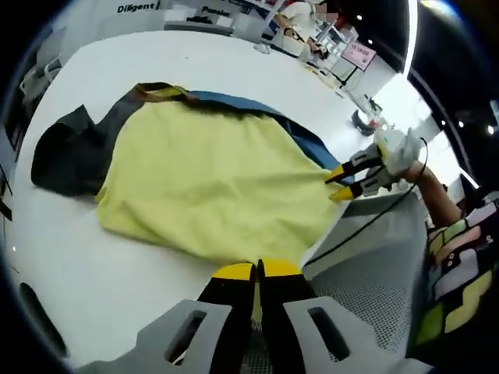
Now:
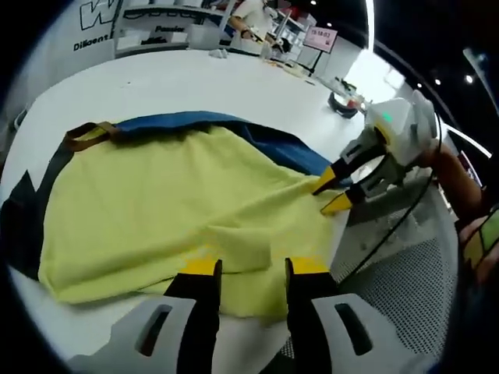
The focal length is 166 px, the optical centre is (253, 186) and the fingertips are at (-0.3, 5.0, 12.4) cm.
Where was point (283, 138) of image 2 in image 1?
[311, 137]
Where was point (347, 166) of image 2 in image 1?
[353, 167]
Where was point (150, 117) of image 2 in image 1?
[219, 94]
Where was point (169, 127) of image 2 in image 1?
[236, 107]
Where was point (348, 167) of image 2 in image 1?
[354, 169]
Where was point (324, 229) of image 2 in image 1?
[328, 210]
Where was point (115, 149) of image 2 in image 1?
[187, 110]
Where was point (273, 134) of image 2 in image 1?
[305, 133]
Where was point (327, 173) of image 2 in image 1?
[338, 169]
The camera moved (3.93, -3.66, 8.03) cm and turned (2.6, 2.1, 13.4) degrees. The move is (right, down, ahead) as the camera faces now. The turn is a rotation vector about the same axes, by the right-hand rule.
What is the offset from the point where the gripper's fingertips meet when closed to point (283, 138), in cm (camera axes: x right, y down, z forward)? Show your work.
In image 1: (311, 137)
Lens distortion: small
Corrected for the turn = (311, 137) rotated by (-2.6, -2.1, -13.4) degrees = (292, 134)
Shift in x = 292 - 283 = 9 px, too small to triangulate
Estimated depth ~ 28.8 cm
Right of the camera ~ 5.5 cm
Down from the camera ~ -8.8 cm
From the fingertips = (right, down, depth) - fingertips = (5.5, -8.8, 28.8) - (-0.3, 5.0, 12.4) = (5.8, -13.8, 16.4) cm
Between the fingers? no
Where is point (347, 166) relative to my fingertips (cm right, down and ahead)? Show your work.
In image 1: (353, 167)
Lens distortion: too large to triangulate
Estimated depth ~ 20.3 cm
Right of the camera ~ 13.1 cm
Down from the camera ~ -2.8 cm
From the fingertips = (right, down, depth) - fingertips = (13.1, -2.8, 20.3) - (-0.3, 5.0, 12.4) = (13.4, -7.8, 7.9) cm
Between the fingers? no
